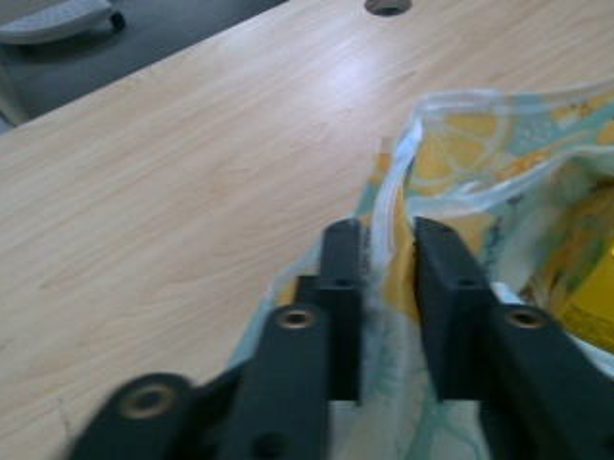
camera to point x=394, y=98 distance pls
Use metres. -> ~0.341 metres
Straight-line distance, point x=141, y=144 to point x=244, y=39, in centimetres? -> ~15.7 centimetres
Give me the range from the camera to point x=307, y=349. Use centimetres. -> ~6.3 centimetres
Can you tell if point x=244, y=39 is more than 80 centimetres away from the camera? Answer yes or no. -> no
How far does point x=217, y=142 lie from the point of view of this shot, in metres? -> ~0.341 metres
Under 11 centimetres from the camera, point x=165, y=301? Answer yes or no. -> no
